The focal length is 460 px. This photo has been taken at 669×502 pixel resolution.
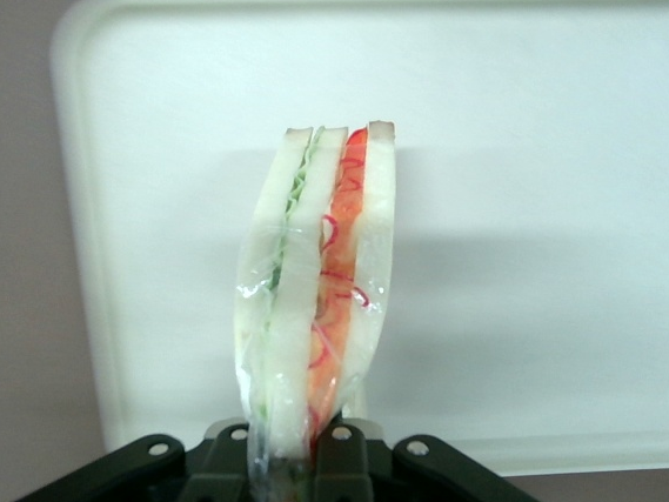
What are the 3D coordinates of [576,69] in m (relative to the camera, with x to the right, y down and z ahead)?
(0.124, -0.093, 0.231)

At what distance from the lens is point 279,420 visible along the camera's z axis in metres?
0.113

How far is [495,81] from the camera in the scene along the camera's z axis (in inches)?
9.11

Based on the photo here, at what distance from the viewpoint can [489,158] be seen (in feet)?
0.784

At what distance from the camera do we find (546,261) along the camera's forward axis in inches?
9.87

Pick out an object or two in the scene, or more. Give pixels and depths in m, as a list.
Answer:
- wrapped sandwich (315, 305): 0.123 m

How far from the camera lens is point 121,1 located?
8.71 inches

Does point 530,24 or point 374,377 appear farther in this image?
point 374,377

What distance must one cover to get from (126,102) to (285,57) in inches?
3.28

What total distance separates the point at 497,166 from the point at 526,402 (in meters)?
0.140

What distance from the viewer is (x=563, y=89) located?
233mm

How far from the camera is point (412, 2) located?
223 millimetres

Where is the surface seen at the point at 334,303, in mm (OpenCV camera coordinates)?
(0, 14, 124)

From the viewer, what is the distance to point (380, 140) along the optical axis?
154 mm

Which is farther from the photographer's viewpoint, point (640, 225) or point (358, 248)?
point (640, 225)

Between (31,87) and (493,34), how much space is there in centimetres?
23.3

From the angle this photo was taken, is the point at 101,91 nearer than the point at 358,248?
No

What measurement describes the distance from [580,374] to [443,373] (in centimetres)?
8.1
